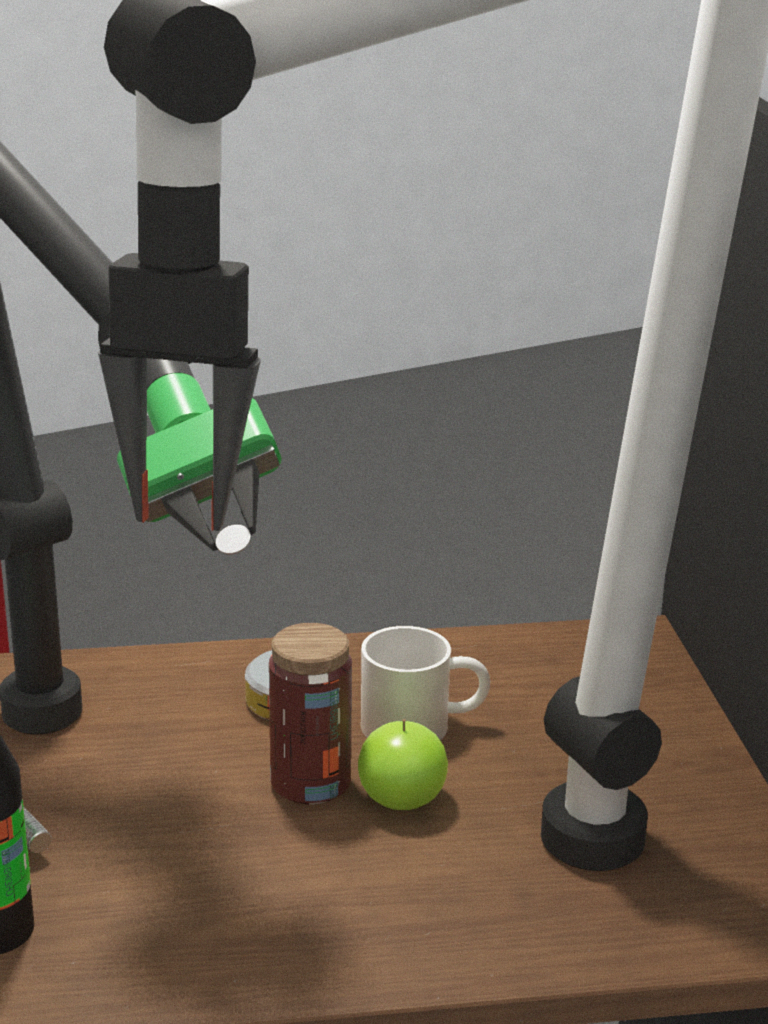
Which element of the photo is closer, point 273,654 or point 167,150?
point 167,150

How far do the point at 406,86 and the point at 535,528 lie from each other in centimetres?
126.0

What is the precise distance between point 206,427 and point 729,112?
42.7 centimetres

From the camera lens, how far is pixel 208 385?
4216mm

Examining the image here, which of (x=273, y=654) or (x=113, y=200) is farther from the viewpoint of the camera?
(x=113, y=200)

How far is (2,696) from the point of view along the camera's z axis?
1.461 metres

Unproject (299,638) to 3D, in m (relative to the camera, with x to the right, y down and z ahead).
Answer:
(-0.069, 0.103, 1.344)

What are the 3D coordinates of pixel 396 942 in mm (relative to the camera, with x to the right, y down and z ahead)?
(9, 320, 1224)

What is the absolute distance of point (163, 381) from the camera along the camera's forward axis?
1.242 metres

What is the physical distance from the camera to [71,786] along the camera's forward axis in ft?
4.574

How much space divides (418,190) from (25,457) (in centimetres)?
304.1

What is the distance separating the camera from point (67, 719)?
1.467 metres

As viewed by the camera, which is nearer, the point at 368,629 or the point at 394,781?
the point at 394,781

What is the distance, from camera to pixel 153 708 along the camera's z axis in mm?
1505

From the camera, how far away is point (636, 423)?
1.177 meters

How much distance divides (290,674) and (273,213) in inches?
115.34

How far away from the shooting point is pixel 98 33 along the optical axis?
372.2cm
